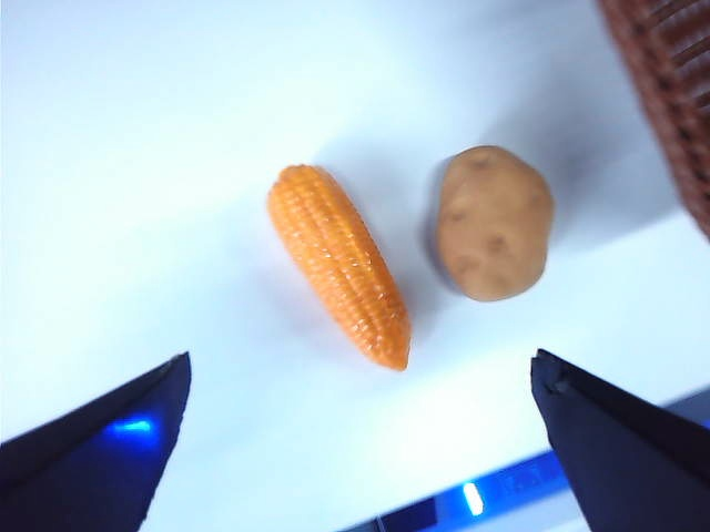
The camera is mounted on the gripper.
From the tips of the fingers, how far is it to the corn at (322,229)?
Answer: 156 mm
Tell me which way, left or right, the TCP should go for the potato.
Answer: right
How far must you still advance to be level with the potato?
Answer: 149 mm
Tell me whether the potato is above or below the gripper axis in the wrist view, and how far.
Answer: 8 mm up
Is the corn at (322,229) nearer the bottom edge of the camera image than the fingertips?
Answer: no
